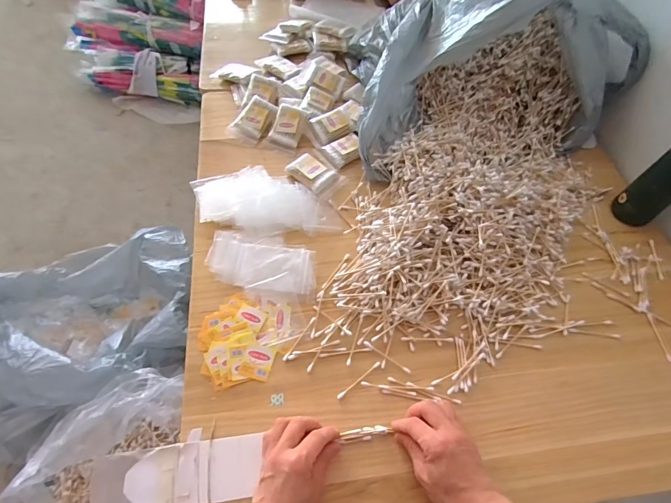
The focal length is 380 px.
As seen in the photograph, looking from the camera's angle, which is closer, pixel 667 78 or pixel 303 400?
pixel 303 400

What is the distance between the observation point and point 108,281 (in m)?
0.989

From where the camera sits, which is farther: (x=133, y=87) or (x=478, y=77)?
(x=133, y=87)

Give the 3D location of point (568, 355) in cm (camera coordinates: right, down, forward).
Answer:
(30.5, 13.7, 49.9)

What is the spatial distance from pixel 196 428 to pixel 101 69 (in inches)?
59.29

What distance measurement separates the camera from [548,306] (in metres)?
0.537

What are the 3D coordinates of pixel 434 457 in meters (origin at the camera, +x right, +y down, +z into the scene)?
(0.100, 0.207, 0.383)

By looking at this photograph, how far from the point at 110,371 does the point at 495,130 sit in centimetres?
86.8

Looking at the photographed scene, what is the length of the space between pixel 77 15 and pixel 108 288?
3.735 feet

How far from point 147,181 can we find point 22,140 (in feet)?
1.888

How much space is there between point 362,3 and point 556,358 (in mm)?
941

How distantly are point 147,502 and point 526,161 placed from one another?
722 millimetres

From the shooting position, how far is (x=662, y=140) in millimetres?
597

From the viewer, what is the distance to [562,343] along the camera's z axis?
0.508 meters

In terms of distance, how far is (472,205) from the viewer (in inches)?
22.45

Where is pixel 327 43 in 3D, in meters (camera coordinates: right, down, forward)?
(-0.016, -0.442, 0.816)

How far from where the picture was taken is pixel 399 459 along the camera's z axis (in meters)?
0.434

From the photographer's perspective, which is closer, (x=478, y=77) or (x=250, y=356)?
(x=250, y=356)

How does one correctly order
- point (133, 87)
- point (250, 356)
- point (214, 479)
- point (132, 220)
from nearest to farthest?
point (214, 479) → point (250, 356) → point (132, 220) → point (133, 87)

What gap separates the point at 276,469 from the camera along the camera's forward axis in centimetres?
37.5

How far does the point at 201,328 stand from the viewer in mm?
502

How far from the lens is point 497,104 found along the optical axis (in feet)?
2.343

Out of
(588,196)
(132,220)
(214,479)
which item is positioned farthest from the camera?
(132,220)
